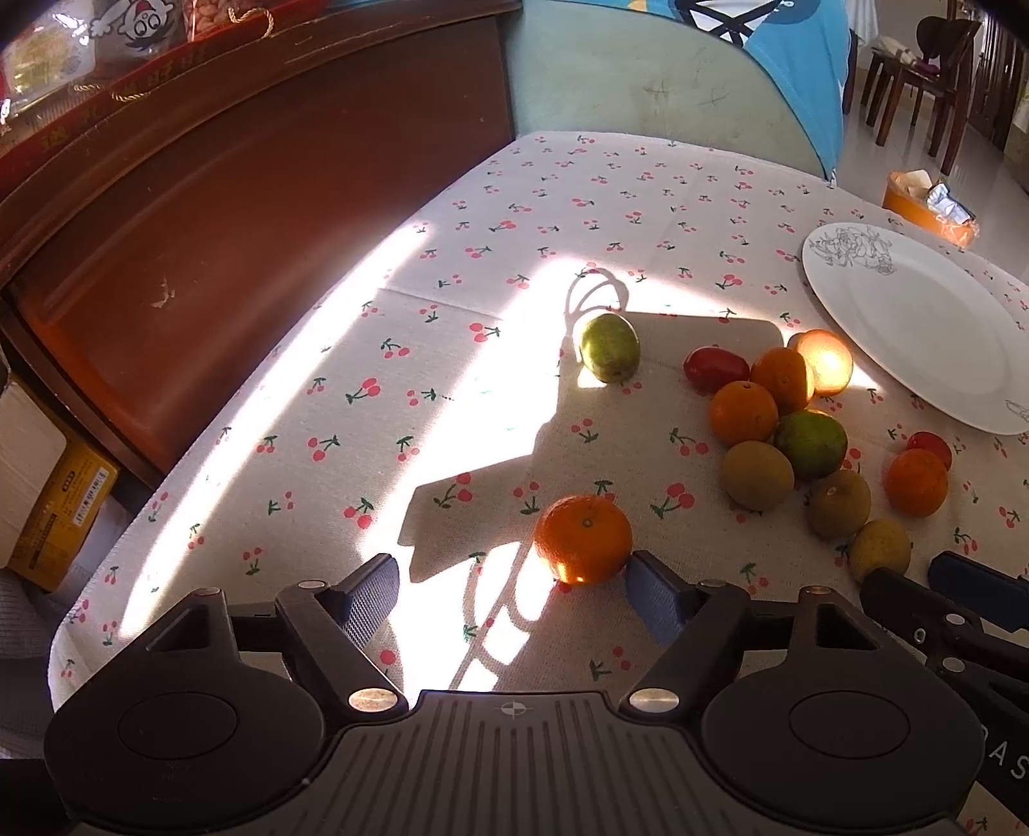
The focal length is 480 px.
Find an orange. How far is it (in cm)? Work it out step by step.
Pixel: (584, 535)
Opposite edges: (534, 543), (631, 535)
Span in the image = sqrt((631 - 534)**2 + (543 - 535)**2) = 97 px
Physical span ~ 3.3 cm
Distance = focal length * physical span / span in the image = 480 * 3.3 / 97 = 16.3 cm
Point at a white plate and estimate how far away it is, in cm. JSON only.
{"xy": [905, 303], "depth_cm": 23.8}
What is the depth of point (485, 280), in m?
0.271
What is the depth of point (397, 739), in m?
0.053
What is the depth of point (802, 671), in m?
0.061
